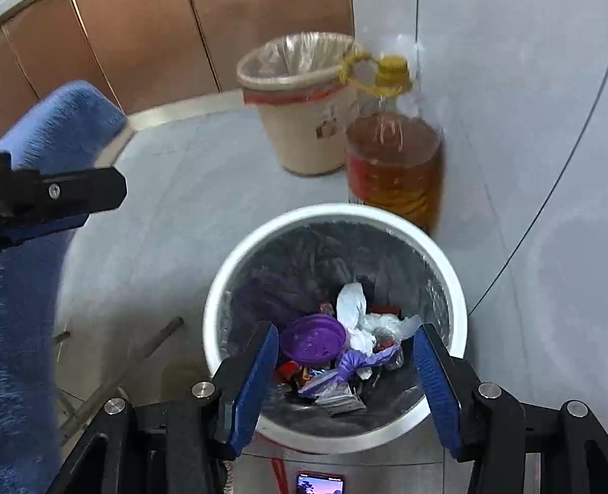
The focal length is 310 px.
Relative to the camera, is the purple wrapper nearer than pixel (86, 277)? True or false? True
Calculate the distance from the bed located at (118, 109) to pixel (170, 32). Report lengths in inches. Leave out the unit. No bed in this image
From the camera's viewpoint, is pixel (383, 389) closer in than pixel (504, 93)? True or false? False
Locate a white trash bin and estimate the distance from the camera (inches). (339, 211), 13.2 inches
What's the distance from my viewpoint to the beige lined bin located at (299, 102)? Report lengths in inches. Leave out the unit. 21.8
